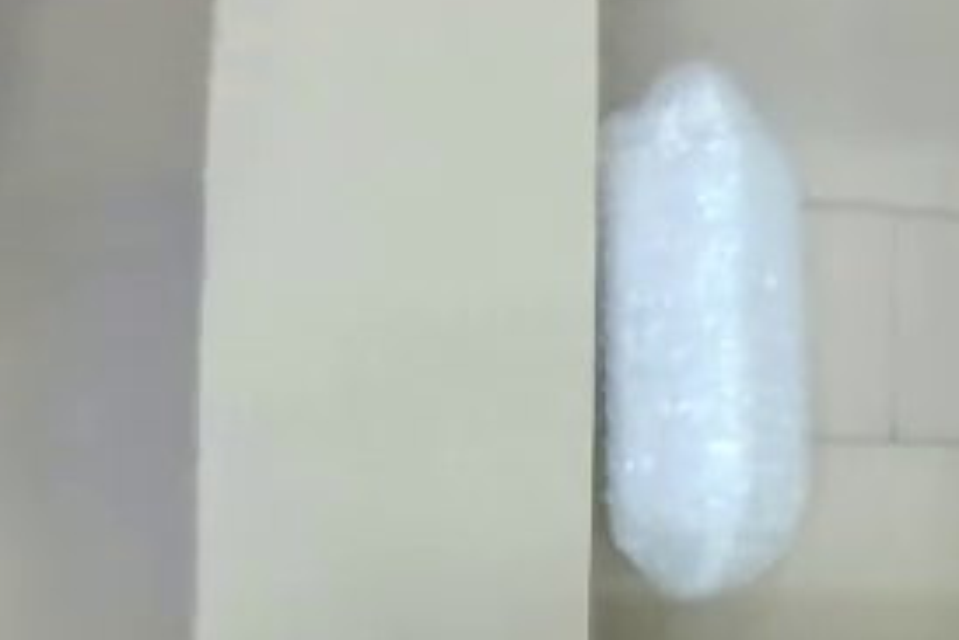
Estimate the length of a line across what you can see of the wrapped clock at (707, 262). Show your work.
Actual span ≈ 17.7 cm
Endpoints: (707, 68), (707, 596)
Span in the image = 596 - 68 = 528 px
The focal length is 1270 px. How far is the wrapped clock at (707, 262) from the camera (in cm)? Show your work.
Distance from the camera = focal length × actual span / span in the image = 1270 × 17.7 / 528 = 42.6 cm
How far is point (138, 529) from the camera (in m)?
0.51
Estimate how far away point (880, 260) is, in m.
0.48
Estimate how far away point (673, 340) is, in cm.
40.4
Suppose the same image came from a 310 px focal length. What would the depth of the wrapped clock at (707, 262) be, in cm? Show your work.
Distance from the camera = focal length × actual span / span in the image = 310 × 17.7 / 528 = 10.4 cm
